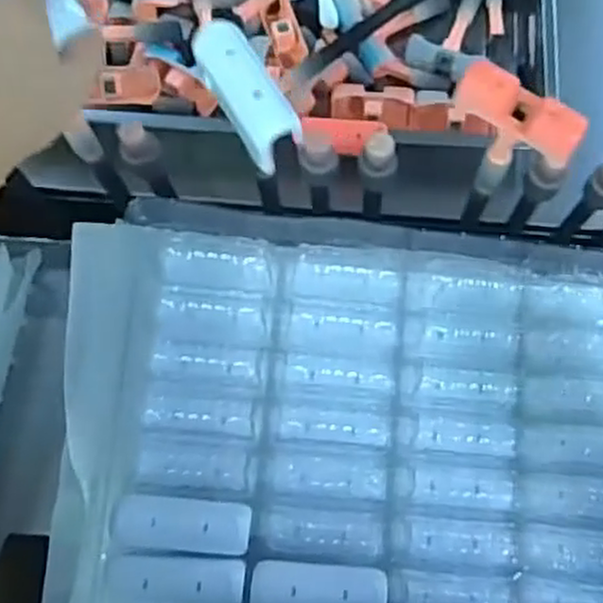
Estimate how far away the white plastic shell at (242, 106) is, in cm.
41.6
